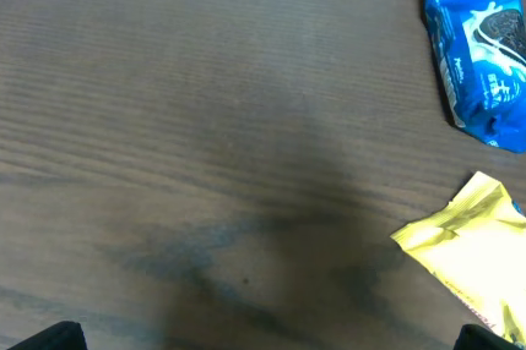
Which is closest to the pincers, the blue Oreo pack at 472,9 or the yellow packet at 475,245?
yellow packet

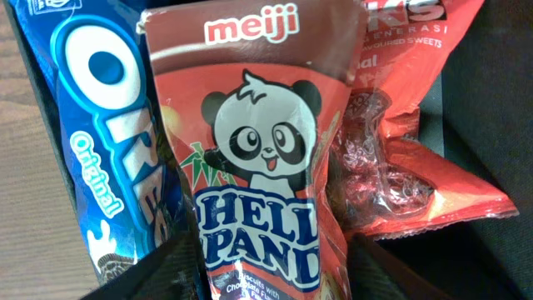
Which is closest to the pincers, the packet at 254,72 or the blue Oreo pack at 89,48?
packet

